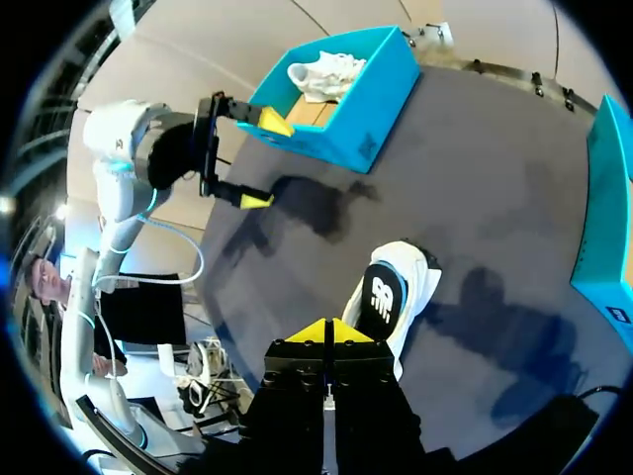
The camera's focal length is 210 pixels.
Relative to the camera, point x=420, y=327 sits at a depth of 0.27 m.
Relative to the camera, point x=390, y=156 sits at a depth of 0.35 m.
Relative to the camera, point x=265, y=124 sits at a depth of 0.18 m.
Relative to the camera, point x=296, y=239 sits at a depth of 0.44 m.
